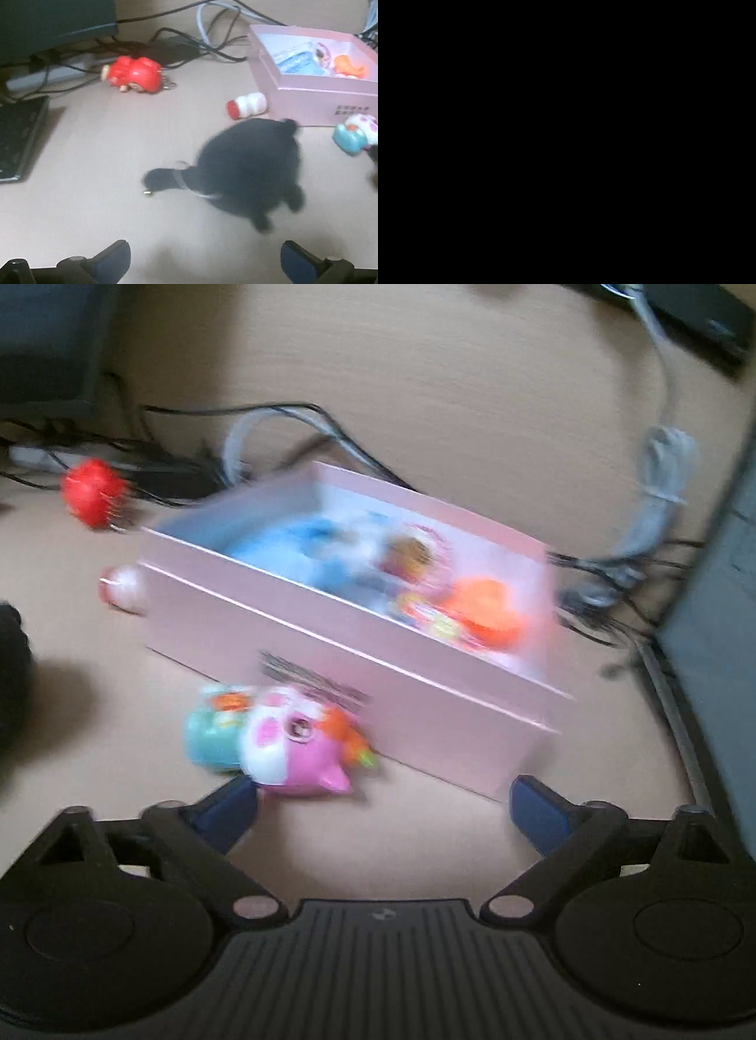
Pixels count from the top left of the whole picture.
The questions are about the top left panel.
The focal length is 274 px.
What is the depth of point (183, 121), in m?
0.306
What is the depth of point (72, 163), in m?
0.267
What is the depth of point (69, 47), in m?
0.421
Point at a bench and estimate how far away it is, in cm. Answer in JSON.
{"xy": [94, 221], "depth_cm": 21.7}
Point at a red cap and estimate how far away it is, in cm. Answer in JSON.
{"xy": [232, 110], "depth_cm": 29.6}
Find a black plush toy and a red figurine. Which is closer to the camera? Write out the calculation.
Black plush toy: pixel (250, 170), depth ≈ 25.0 cm
Red figurine: pixel (134, 75), depth ≈ 33.0 cm
Compare the depths: 25.0 < 33.0
Answer: black plush toy
